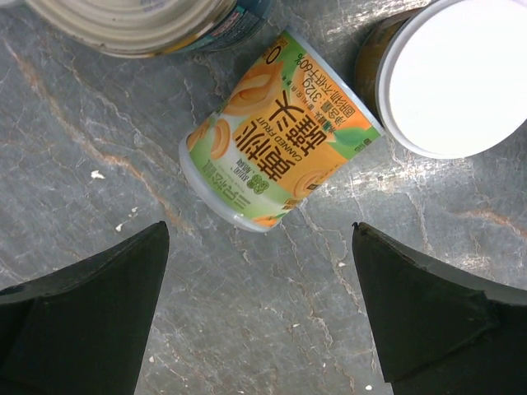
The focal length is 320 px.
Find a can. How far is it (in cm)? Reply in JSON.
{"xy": [291, 123], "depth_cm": 14.2}
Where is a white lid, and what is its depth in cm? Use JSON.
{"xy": [453, 80], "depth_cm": 12.8}
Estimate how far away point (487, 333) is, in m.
0.062
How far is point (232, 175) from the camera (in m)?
0.156
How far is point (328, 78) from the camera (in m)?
0.133
